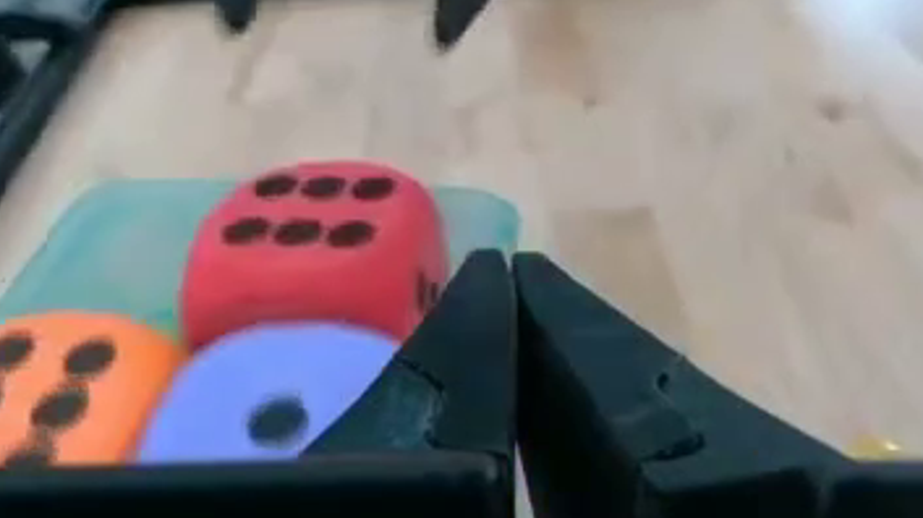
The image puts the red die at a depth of 273 millimeters.
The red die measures 85 millimeters across.
